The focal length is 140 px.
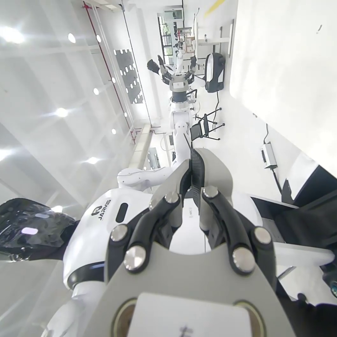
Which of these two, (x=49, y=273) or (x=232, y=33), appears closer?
(x=232, y=33)

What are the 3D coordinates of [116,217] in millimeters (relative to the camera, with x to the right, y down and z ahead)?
(-155, 150, 489)

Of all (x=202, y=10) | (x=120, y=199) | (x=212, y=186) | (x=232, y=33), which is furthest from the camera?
(x=202, y=10)

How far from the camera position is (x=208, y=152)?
113mm

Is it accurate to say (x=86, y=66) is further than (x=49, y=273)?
Yes

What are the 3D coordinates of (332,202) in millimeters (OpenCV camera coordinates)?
(678, 142, 502)

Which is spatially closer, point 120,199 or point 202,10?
point 120,199

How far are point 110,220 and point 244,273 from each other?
48.2cm

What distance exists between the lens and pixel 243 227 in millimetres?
66

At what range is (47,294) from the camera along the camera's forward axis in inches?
138.50

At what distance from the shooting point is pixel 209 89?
272.8cm

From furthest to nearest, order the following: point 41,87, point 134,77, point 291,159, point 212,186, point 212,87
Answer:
point 134,77 → point 41,87 → point 212,87 → point 291,159 → point 212,186

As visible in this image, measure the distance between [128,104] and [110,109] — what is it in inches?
36.51

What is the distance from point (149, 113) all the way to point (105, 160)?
2.753m

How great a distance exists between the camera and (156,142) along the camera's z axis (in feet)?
20.095

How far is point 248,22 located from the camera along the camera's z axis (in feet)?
1.325

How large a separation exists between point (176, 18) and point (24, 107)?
210.28 inches

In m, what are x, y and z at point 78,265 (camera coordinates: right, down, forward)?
(-0.231, 0.254, 0.443)

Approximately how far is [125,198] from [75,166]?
5017 mm

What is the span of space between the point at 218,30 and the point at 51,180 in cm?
537.7

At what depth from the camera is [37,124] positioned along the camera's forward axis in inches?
158.76

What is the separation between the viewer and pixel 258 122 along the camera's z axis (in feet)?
5.087

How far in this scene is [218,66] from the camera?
93.12 inches
